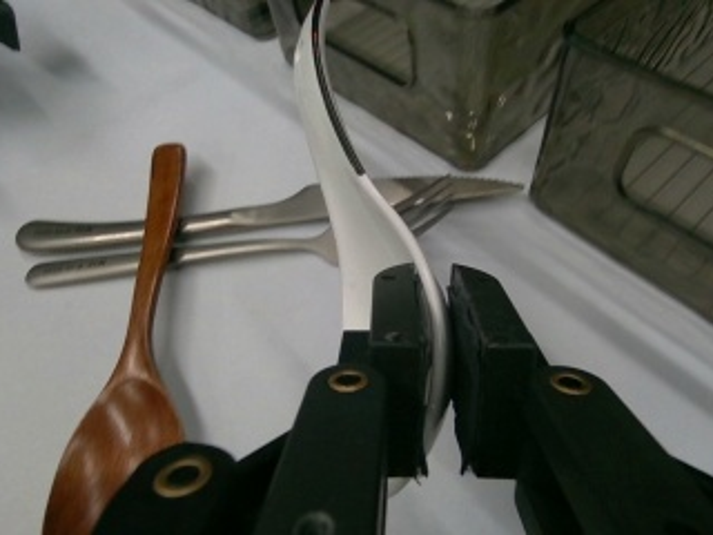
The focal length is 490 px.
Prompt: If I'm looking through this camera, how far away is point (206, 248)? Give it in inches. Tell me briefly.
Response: The range from the camera to point (206, 248) is 8.4 in.

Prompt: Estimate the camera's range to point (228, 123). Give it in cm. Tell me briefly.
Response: Along the camera's viewing axis, point (228, 123) is 26.6 cm out.

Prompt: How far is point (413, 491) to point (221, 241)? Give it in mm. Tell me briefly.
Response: As the crow flies, point (413, 491) to point (221, 241) is 131 mm.

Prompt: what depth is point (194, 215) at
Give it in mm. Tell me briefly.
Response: From where the picture was taken, point (194, 215) is about 223 mm away.

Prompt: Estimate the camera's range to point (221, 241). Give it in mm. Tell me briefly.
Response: From the lens, point (221, 241) is about 218 mm away.

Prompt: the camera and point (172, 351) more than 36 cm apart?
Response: No.

